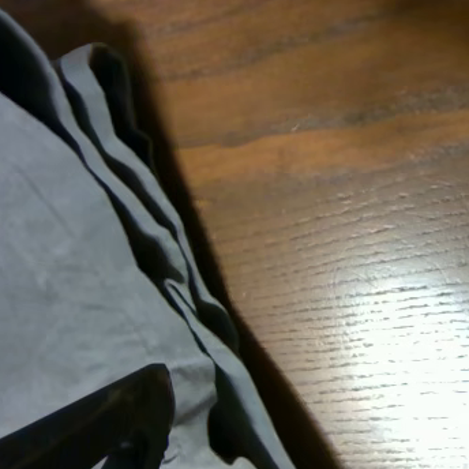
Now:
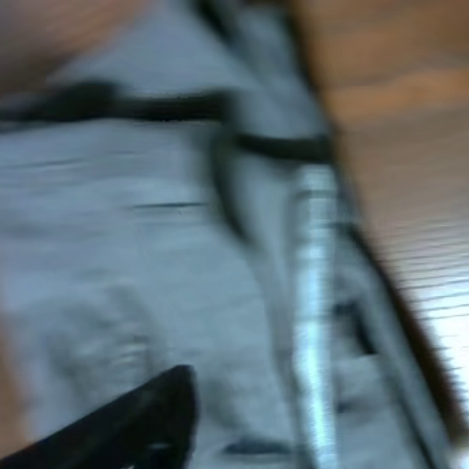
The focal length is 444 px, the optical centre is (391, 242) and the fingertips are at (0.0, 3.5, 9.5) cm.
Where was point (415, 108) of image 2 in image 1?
[284, 171]
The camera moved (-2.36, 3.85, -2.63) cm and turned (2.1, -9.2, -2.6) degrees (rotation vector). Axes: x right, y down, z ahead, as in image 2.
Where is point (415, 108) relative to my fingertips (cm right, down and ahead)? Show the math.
Match in image 1: (284, 171)
Lens distortion: small
With the camera's turn undone = (284, 171) rotated by (-2.1, 9.2, 2.6) degrees = (360, 186)
Shift in y = 186 - 108 = 78 px
Pixels from centre = 186 - 242 = -56 px
Depth = (focal length * move down - pixels from centre * move ahead) / shift = (444 * 3.85 - (-56) * (-2.63)) / 78 = (1709.4 - 147.28) / 78 = 1562.12 / 78 = 20.0 cm
Right of the camera = (x - centre x) * depth / focal length = (415 - 391) * 20.0 / 444 = 1.1 cm
Down from the camera = (y - centre y) * depth / focal length = (108 - 242) * 20.0 / 444 = -6.0 cm
From the fingertips = (right, down, depth) - fingertips = (1.1, -6.0, 20.0) - (0.0, 3.5, 9.5) = (1.1, -9.5, 10.5) cm
Would the fingertips close on that exact spot? no
